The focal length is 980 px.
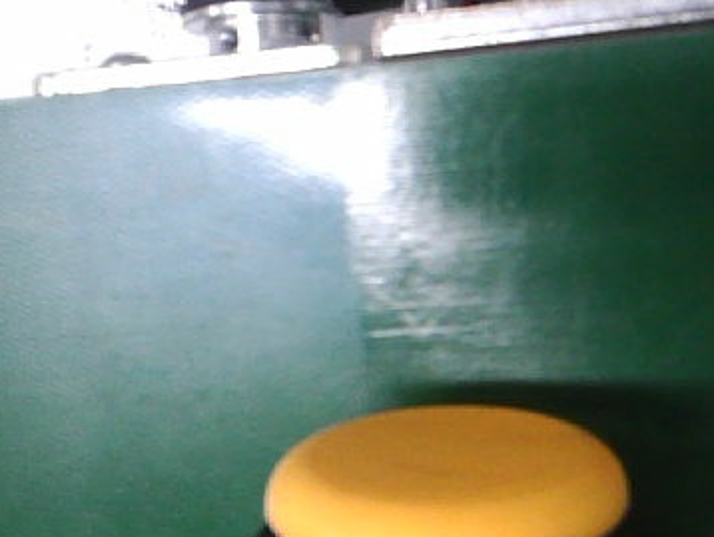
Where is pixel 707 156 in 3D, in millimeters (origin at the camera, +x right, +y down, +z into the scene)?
(46, -15, 127)

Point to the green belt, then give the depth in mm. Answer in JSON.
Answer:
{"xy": [50, 340], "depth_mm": 146}

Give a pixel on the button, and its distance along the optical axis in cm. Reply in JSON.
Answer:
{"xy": [445, 490], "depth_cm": 9.0}

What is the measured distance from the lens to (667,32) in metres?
0.129

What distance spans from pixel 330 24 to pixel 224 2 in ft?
0.059

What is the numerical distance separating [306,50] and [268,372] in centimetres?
4.5

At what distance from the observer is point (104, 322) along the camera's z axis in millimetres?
144

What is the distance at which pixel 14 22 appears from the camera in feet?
0.727

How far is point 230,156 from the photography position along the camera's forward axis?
13.9 centimetres

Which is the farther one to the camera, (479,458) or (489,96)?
(489,96)

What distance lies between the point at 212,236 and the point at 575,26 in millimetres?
57

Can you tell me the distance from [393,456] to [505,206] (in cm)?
4.5

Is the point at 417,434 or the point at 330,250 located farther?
the point at 330,250

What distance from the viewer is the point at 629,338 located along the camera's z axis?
130mm

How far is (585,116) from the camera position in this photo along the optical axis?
12.9cm

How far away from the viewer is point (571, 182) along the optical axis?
0.130 m

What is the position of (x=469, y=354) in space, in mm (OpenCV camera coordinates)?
(16, 12, 134)

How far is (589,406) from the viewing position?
132mm
